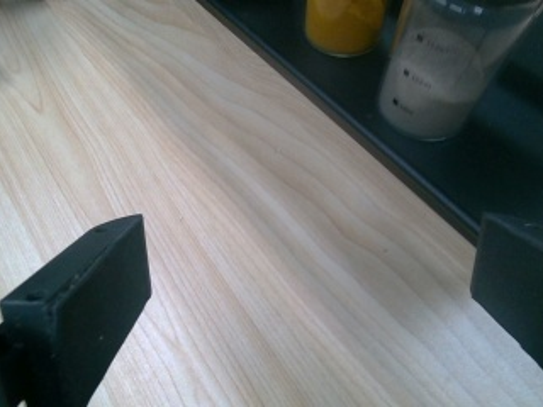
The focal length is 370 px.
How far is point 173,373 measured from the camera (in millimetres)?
181

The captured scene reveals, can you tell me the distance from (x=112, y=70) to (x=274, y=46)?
0.121 meters

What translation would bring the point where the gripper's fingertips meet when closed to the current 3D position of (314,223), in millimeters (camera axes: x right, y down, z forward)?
(15, 3, 103)

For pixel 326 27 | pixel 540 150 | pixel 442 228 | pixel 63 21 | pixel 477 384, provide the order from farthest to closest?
pixel 63 21 > pixel 326 27 > pixel 540 150 > pixel 442 228 > pixel 477 384

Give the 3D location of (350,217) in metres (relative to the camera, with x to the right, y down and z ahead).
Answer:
(0.046, 0.008, 0.216)

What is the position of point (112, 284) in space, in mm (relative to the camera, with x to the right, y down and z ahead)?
(-33, 17, 77)

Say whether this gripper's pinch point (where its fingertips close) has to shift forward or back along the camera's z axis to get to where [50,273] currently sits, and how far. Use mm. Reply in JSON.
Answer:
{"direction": "back", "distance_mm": 45}

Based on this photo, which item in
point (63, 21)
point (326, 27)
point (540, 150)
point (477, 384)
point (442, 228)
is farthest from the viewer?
point (63, 21)

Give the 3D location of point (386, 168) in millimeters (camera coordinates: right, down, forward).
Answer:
(72, -22, 231)

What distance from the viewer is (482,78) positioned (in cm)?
20.0

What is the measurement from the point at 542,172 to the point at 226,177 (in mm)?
197

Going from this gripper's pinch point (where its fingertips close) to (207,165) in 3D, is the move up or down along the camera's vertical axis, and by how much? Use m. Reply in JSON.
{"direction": "up", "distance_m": 0.033}

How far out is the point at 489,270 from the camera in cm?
9.0

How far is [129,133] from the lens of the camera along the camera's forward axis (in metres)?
0.247

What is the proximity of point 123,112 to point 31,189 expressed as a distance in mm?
76

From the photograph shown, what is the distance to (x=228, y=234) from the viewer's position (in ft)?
0.699

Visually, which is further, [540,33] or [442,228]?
[540,33]

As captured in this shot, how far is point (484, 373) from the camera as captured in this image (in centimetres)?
17.6

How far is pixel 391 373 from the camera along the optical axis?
0.177m

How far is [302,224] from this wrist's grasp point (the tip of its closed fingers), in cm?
10.2

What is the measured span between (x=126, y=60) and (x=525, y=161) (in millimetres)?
285

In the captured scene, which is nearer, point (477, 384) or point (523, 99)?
point (477, 384)

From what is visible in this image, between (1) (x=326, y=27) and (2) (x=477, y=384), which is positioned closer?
(2) (x=477, y=384)

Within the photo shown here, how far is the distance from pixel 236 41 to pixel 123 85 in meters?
0.091

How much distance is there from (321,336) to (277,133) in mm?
130

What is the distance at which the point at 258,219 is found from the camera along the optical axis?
0.216 m

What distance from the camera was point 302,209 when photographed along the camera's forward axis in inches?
8.61
